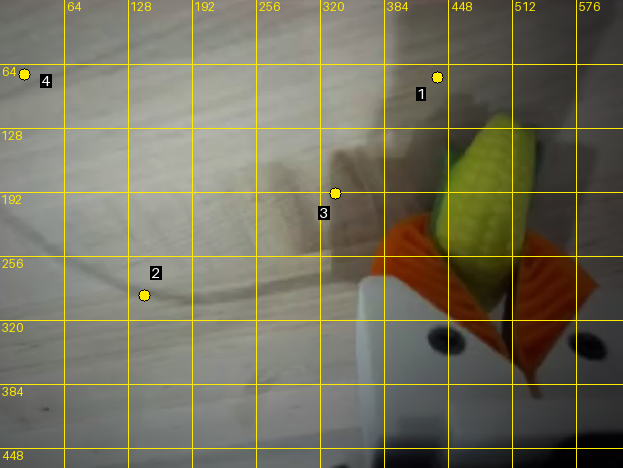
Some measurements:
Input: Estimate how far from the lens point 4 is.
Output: around 0.182 meters
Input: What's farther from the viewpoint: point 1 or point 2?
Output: point 2
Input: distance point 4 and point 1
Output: around 0.152 meters
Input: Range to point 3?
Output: around 0.198 meters
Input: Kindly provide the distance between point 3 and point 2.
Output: around 0.103 meters
